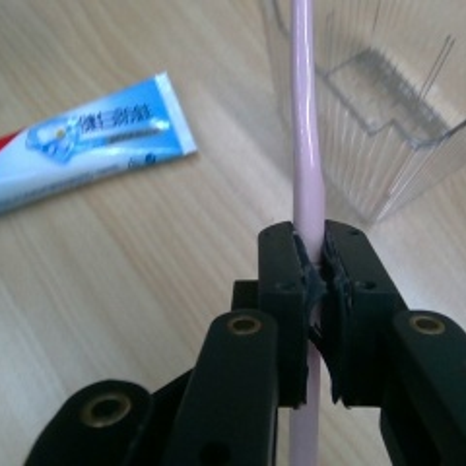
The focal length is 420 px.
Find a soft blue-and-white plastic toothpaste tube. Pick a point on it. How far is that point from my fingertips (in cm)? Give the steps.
Where the fingertips would meet: pixel (304, 257), depth ≈ 11.2 cm
Soft blue-and-white plastic toothpaste tube: pixel (125, 133), depth ≈ 25.2 cm
Ahead = object depth - fingertip depth = 25.2 - 11.2 = 14.0 cm
Right of the fingertips ≈ -9.6 cm
Down from the fingertips ≈ -6.6 cm
Total distance = sqrt(ahead^2 + right^2 + down^2) = sqrt(14.0^2 + (-9.6)^2 + (-6.6)^2) = 18.2 cm
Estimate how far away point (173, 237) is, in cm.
25.0
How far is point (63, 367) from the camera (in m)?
0.23
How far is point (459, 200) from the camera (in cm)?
24.5
